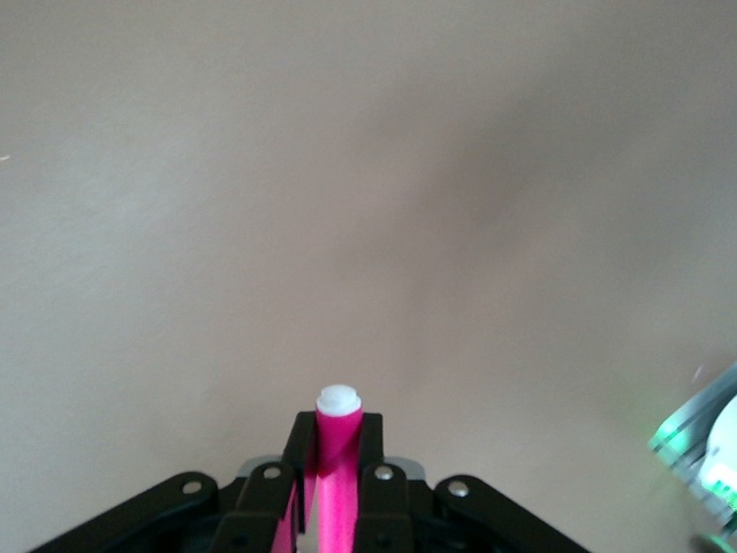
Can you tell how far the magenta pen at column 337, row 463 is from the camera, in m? 0.143 m.
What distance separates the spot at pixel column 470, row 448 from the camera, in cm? 46.1 cm.
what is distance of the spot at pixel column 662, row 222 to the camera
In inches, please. 16.2 in.
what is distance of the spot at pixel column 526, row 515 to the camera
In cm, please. 10.1 cm.
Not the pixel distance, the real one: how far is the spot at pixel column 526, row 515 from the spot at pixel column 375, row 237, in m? 0.292 m.
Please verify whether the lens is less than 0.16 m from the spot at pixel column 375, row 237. No.
